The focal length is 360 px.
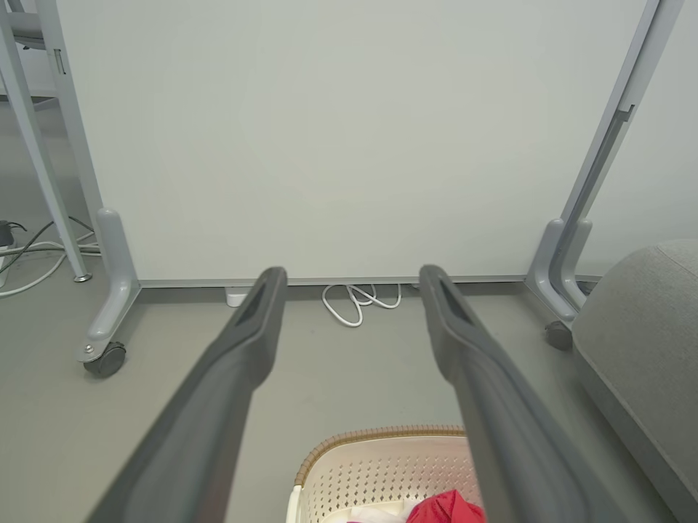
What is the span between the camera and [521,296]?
37.36 inches

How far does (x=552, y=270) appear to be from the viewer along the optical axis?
0.900 metres

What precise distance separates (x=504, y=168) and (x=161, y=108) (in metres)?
0.657

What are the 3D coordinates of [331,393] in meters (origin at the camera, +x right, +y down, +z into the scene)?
(-0.031, 0.243, 0.660)

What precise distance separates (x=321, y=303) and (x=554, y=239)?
587mm

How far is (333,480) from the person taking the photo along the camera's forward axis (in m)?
0.447

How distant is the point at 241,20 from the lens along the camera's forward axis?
533 millimetres

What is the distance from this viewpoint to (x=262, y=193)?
69.2cm

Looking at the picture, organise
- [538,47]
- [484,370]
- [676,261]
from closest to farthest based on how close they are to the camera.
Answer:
[484,370]
[676,261]
[538,47]

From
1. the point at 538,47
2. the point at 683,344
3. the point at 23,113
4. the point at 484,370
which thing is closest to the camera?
the point at 484,370

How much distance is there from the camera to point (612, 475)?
554 millimetres

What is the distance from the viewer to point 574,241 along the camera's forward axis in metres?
0.843

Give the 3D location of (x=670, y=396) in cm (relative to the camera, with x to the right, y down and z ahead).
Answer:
(43.5, 18.4, 45.1)

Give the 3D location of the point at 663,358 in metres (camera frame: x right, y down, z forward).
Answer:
(0.438, 0.136, 0.465)

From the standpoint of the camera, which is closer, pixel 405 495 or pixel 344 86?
pixel 405 495

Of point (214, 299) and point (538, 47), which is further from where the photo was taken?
point (214, 299)

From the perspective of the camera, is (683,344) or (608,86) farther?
(608,86)

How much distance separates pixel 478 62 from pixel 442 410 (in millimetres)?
630

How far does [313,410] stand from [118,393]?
0.344 m

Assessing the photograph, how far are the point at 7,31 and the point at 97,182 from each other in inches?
12.33

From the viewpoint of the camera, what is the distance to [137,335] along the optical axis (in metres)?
0.741

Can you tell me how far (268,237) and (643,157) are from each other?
33.27 inches

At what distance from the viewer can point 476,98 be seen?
0.635 meters
